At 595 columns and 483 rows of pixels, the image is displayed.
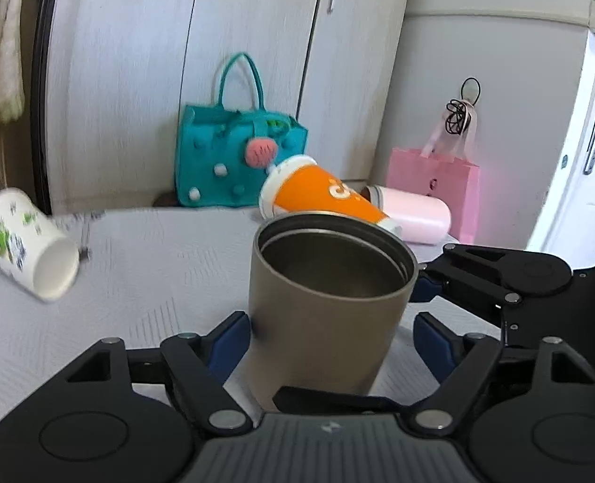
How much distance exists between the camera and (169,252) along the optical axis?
0.306 meters

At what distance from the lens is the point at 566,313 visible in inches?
4.68

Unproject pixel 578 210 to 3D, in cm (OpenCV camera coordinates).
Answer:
(77.8, -8.5, 74.5)

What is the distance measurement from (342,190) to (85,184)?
0.712 metres

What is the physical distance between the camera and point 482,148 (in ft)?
2.665

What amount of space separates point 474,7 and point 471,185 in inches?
21.74

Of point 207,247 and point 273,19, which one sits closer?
point 207,247

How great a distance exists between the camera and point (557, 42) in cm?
55.6

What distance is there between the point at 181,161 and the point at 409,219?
0.495m

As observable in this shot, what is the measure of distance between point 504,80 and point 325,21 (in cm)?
52.2

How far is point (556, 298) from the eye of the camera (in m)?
0.129

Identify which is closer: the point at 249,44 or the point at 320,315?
the point at 320,315

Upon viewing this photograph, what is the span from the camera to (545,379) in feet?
0.208

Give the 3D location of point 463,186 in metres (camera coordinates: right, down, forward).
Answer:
(0.408, -0.138, 0.789)

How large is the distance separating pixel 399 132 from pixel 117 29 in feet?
3.007

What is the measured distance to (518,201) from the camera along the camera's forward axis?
730mm

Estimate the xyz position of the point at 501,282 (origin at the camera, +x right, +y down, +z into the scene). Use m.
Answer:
(0.103, 0.021, 0.156)

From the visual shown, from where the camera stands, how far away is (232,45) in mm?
775

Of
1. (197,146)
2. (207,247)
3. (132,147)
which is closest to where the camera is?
(207,247)

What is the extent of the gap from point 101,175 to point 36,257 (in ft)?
2.206

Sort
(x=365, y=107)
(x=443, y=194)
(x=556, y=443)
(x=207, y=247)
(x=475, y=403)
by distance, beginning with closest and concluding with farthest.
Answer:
(x=556, y=443), (x=475, y=403), (x=207, y=247), (x=443, y=194), (x=365, y=107)

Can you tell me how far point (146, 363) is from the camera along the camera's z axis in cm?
9.1
